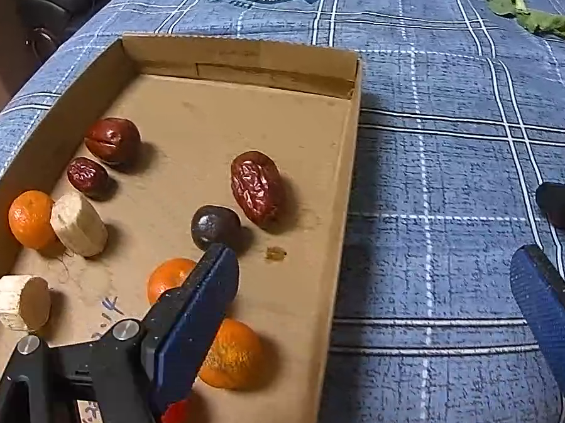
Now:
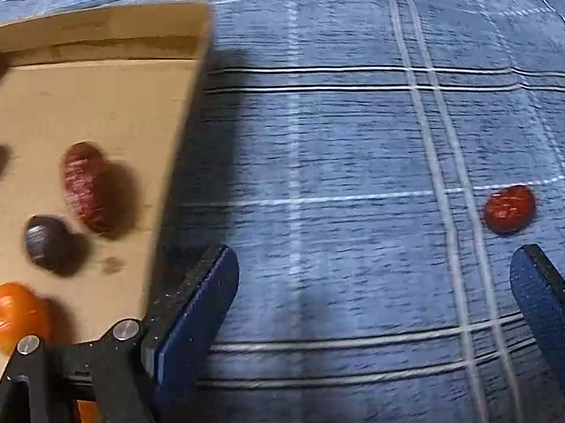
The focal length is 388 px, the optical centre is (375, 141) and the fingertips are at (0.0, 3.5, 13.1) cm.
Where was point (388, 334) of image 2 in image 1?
[495, 318]
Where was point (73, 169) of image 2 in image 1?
[249, 172]
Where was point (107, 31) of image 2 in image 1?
[257, 60]
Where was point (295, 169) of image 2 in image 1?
[425, 193]
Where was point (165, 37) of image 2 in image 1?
[317, 75]
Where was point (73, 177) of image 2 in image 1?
[248, 179]
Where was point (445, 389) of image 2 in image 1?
[532, 362]
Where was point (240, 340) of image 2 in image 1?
[387, 316]
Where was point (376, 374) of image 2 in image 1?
[484, 348]
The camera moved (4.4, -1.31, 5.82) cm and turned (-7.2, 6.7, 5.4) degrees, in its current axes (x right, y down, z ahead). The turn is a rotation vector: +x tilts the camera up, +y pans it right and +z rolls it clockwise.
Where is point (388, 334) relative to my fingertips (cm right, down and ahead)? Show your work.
In image 1: (495, 318)
Lens distortion: noticeable, but triangulation still works here
With the camera's turn undone = (495, 318) rotated by (7.2, -6.7, -5.4) degrees = (455, 249)
Disparity in y = 249 − 334 = -85 px
Pixels from centre = 249 − 141 = 108 px
Depth = (focal length × move down − pixels from centre × move ahead) / disparity = (388 × (-1.31) − 108 × 5.82) / (-85) = (-508.28 − 628.56) / (-85) = -1136.84 / (-85) = 13.4 cm
Right of the camera ≈ 0.5 cm
Down from the camera ≈ 7.3 cm
Offset = (right, down, depth) − fingertips = (0.5, 7.3, 13.4) − (0.0, 3.5, 13.1) = (0.5, 3.8, 0.3) cm
Would closing now pinch that exact spot? no
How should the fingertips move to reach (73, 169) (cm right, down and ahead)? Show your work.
In image 1: (249, 172)
Lens distortion: too large to triangulate
Depth ≈ 13.2 cm
Right of the camera ≈ -13.3 cm
Down from the camera ≈ 1.2 cm
Offset = (right, down, depth) − fingertips = (-13.3, 1.2, 13.2) − (0.0, 3.5, 13.1) = (-13.3, -2.3, 0.1) cm
Would closing now pinch that exact spot? no
